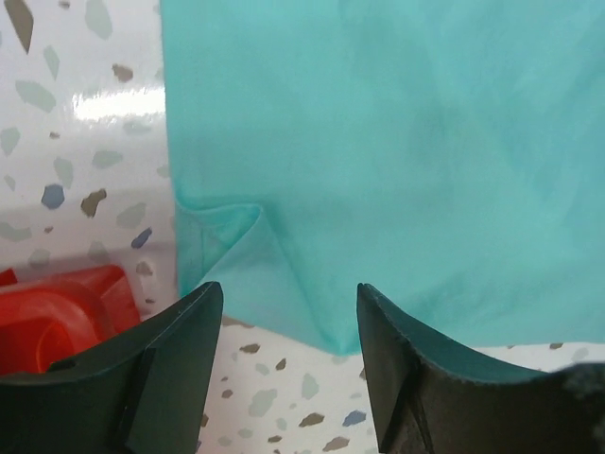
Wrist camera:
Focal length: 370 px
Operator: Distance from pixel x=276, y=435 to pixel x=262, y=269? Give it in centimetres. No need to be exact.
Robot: approximately 13 cm
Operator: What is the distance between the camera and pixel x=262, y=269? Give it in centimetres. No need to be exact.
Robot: approximately 24 cm
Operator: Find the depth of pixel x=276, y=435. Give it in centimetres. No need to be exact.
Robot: approximately 27 cm
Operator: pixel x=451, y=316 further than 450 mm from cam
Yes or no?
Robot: no
